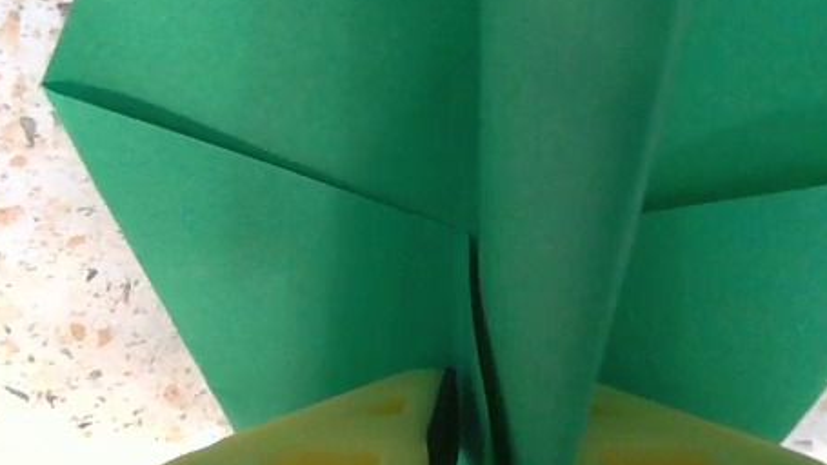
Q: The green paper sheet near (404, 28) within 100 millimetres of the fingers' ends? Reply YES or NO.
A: YES
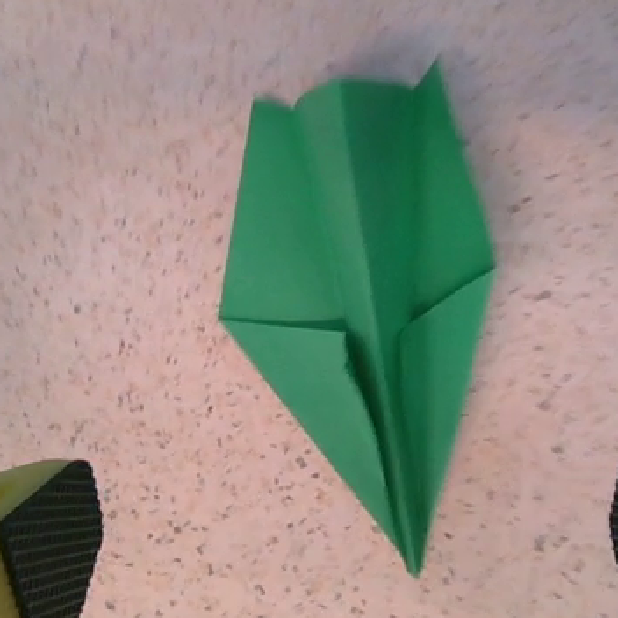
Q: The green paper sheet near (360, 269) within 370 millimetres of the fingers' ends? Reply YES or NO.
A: YES
